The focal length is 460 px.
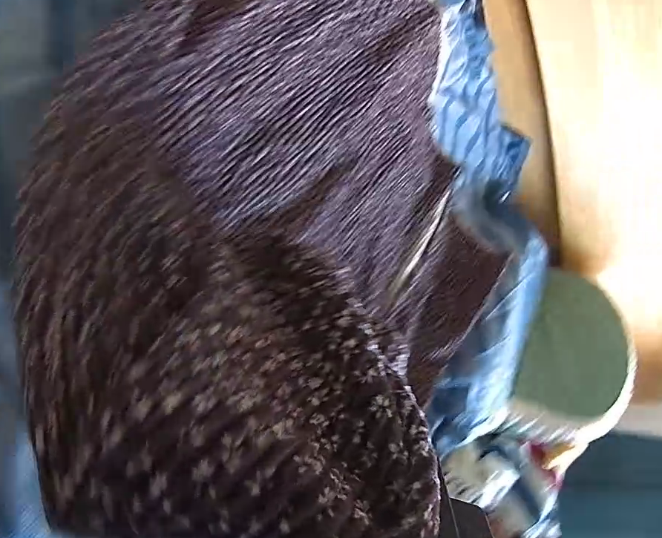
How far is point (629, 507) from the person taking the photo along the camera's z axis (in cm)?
103.4

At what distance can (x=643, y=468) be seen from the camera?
1.075 m

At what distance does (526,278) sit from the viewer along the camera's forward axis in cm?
59.6

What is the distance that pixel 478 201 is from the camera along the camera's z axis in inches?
22.84

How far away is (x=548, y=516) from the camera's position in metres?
0.692

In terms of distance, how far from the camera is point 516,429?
2.316ft

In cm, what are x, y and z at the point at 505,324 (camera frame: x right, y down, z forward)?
(23.0, 7.0, 57.5)

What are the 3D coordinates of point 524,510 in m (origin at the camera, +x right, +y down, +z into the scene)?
(0.332, 0.412, 0.662)

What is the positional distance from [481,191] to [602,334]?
1.362 ft

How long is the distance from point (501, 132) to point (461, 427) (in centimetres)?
41.7

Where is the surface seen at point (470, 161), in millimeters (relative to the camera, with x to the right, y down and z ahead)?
(164, -134, 530)

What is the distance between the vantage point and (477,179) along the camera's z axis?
1.848ft

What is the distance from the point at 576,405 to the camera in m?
0.693

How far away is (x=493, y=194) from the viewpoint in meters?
0.622
